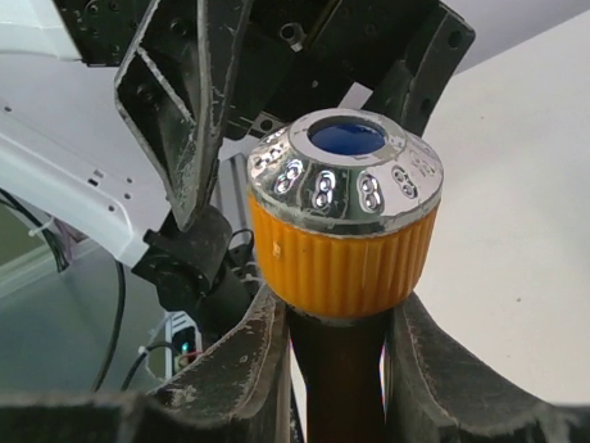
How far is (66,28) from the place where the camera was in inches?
13.09

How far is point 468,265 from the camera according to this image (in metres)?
0.512

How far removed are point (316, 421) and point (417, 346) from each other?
41mm

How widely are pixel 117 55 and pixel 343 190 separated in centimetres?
27.6

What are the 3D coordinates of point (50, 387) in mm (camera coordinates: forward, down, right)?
(662, 191, -279)

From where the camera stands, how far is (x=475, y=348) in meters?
0.449

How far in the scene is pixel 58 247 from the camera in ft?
2.744

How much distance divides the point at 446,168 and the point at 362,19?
0.411m

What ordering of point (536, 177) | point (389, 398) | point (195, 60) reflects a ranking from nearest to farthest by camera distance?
point (389, 398) → point (195, 60) → point (536, 177)

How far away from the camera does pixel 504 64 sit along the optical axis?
2.327 feet

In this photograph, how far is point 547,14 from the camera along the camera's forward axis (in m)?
0.769

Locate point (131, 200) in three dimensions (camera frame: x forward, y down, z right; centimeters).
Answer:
(49.4, -1.8, -14.0)

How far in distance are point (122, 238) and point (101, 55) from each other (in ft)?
0.630

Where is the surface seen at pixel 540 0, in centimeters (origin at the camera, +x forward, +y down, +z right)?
(75.6, -31.4, 35.0)

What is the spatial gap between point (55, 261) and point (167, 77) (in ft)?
2.318

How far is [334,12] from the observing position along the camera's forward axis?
23.1cm

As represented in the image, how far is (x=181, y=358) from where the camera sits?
576mm

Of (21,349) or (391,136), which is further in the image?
(21,349)

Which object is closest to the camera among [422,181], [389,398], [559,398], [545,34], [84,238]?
[422,181]

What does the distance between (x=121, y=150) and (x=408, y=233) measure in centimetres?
77.5

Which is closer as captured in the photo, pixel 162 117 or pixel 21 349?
pixel 162 117

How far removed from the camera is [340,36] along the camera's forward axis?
0.781 ft

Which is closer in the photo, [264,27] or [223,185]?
[264,27]
